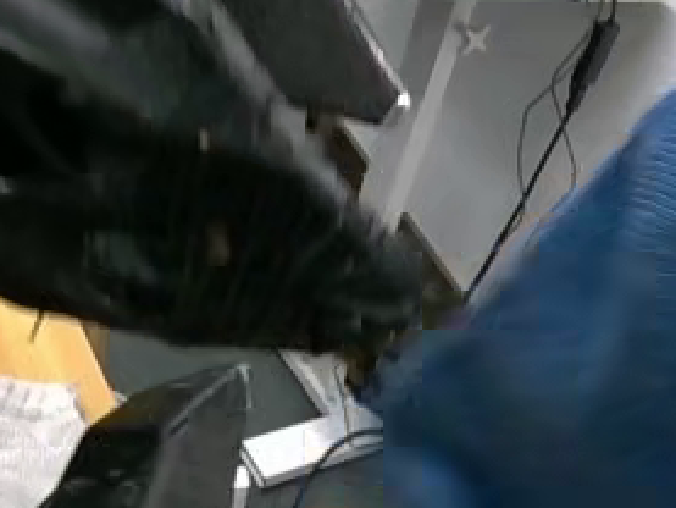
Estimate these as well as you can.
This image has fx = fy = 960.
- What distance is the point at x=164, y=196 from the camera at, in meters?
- 0.067 m.
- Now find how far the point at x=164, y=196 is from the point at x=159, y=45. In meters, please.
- 0.010 m.
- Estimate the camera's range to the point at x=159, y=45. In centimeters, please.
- 6.5 cm.
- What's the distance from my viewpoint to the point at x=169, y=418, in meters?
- 0.088 m.
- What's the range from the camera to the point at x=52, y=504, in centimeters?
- 7.7 cm.
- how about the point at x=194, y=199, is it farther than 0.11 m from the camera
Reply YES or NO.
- NO.
